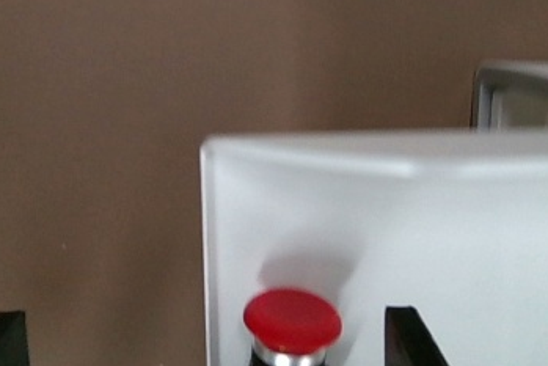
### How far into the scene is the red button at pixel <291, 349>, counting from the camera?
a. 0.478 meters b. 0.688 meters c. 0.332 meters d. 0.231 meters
d

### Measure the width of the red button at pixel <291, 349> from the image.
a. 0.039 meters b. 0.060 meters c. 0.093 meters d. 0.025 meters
a

